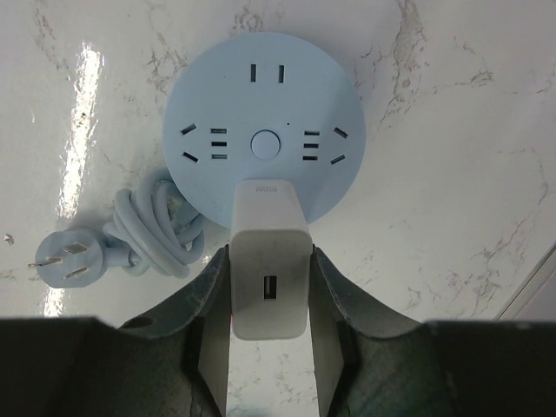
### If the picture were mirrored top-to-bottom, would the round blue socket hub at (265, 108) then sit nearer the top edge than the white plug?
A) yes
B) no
B

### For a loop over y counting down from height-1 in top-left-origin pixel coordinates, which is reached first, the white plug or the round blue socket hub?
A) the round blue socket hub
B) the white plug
B

